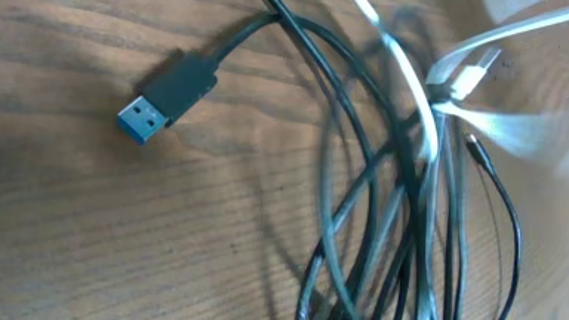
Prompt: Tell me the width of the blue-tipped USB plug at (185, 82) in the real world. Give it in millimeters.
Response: My estimate is 14 millimeters.

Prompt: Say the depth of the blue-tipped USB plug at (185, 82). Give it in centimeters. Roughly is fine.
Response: The blue-tipped USB plug at (185, 82) sits about 17 centimeters away.

